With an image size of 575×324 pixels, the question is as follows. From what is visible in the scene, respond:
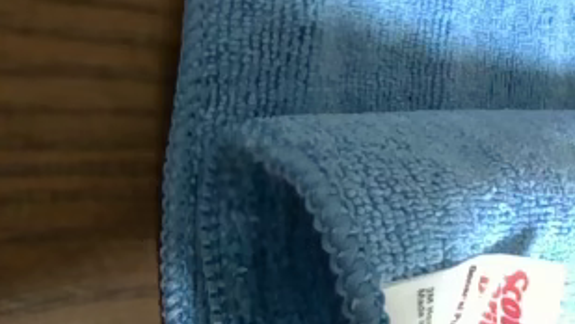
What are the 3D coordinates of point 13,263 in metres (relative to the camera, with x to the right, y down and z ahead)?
(-0.043, 0.016, 0.102)

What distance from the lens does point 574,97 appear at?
17.1 cm

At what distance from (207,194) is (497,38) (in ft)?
0.283

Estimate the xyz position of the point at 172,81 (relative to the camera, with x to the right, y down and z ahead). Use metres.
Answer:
(-0.020, -0.014, 0.113)

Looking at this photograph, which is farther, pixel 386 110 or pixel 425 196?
pixel 386 110

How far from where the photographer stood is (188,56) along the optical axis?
11.1cm

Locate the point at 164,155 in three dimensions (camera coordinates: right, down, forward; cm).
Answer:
(-2.2, -0.1, 11.4)

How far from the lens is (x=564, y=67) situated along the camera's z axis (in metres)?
0.167

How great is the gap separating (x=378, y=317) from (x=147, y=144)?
53 mm

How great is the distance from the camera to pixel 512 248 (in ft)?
0.376

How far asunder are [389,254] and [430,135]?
0.034 m

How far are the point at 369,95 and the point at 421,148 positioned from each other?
0.024 meters

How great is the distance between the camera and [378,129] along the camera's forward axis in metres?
0.114

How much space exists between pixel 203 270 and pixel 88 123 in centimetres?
3.2

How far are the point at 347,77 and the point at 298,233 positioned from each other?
3.6 cm

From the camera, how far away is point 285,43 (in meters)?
0.118

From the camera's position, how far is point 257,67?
0.116 meters

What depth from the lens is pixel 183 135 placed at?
111 millimetres

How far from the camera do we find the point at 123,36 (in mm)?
108
